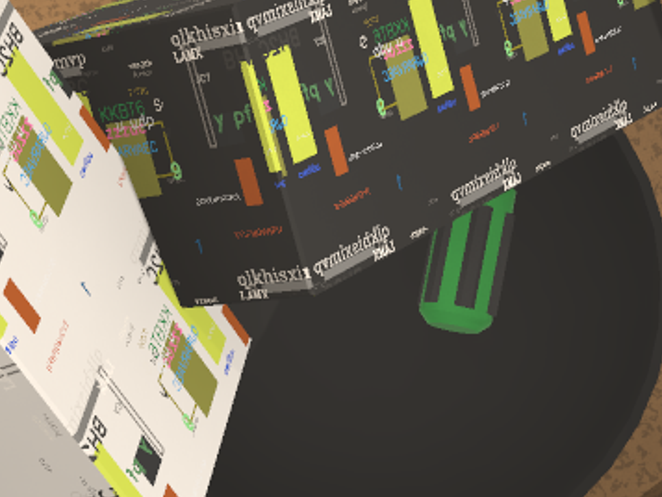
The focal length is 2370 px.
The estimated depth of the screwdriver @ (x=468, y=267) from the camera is sixty-five centimetres.
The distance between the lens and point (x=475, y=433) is seventy centimetres.
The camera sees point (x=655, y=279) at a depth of sixty-six centimetres.
